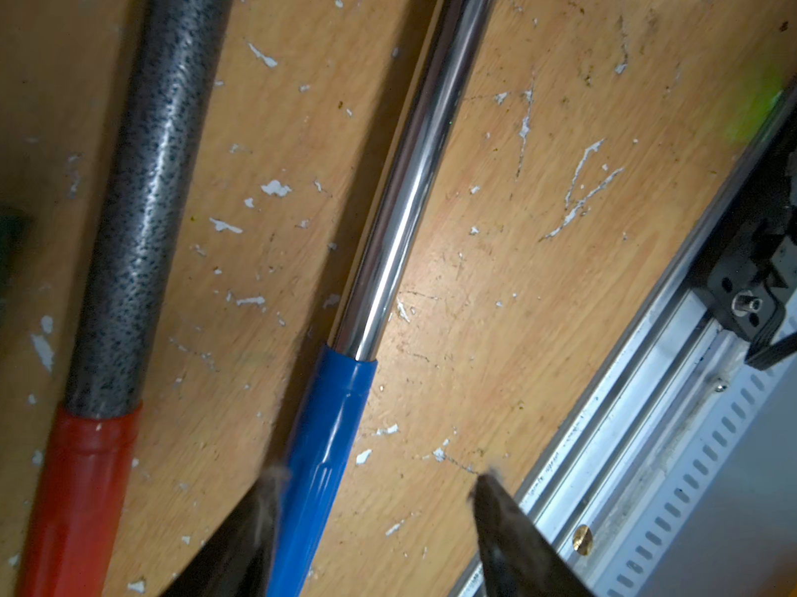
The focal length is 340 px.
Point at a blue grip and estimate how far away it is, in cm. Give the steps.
Position in the image: (338, 388)
Opposite edges: (289, 468), (339, 484)
Size in the image = √((339 - 289)² + (484 - 468)²) = 52 px
Real size ≈ 2.2 cm
Depth = focal length · real size / size in the image = 340 · 2.2 / 52 = 14.4 cm
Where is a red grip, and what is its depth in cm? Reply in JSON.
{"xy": [79, 498], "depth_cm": 11.3}
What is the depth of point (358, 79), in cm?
13.6
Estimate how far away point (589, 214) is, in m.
0.178
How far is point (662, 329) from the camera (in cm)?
20.3
